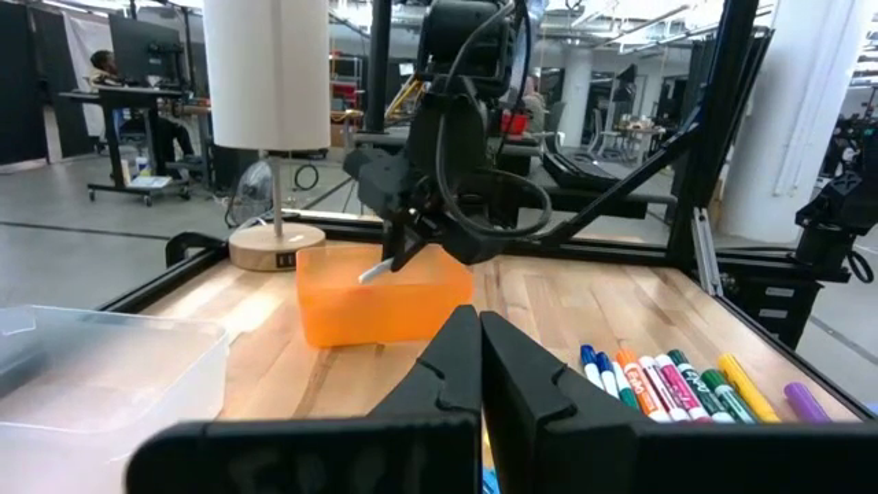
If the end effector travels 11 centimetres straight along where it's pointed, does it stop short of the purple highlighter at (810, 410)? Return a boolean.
true
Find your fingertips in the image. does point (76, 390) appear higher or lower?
lower
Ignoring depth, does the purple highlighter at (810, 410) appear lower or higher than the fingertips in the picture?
lower
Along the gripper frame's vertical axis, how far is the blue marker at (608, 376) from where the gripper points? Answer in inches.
6.5 inches down
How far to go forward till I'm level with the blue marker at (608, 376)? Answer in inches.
8.3 inches
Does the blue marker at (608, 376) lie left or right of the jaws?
right
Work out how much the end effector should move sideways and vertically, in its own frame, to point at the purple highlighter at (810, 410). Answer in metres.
0.273 metres to the right; 0.176 metres down
